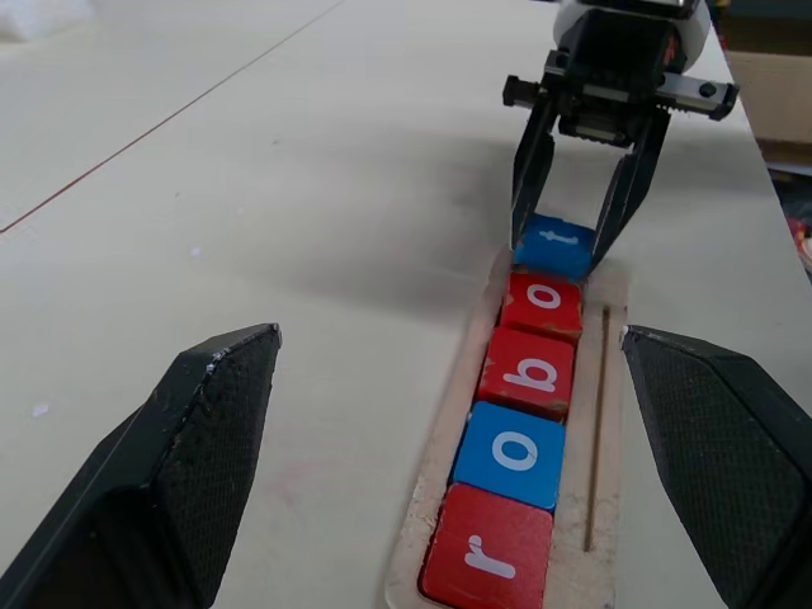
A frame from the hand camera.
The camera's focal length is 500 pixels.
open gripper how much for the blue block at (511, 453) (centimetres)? 3.1cm.
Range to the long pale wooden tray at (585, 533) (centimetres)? 14.3cm.
